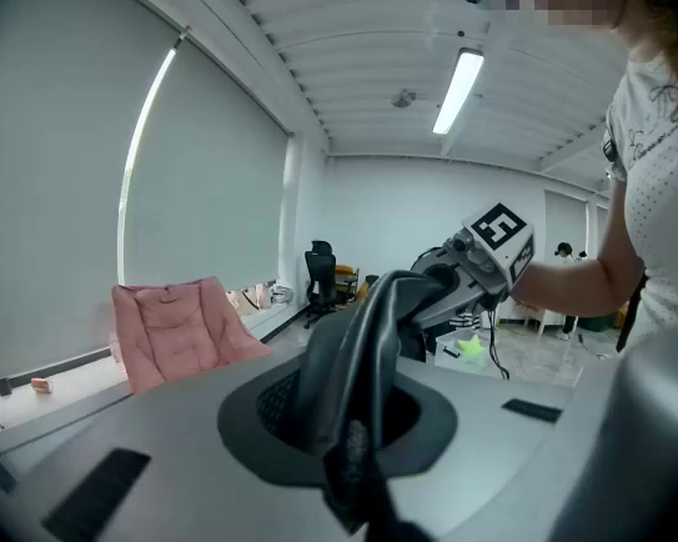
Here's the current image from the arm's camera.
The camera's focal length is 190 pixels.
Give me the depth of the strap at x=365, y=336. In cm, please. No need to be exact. about 8 centimetres
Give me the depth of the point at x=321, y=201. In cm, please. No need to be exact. about 333 centimetres
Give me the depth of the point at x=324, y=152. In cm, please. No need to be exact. about 313 centimetres
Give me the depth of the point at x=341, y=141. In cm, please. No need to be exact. about 314 centimetres
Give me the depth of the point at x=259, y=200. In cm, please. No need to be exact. about 190 centimetres
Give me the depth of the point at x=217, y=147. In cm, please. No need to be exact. about 120 centimetres
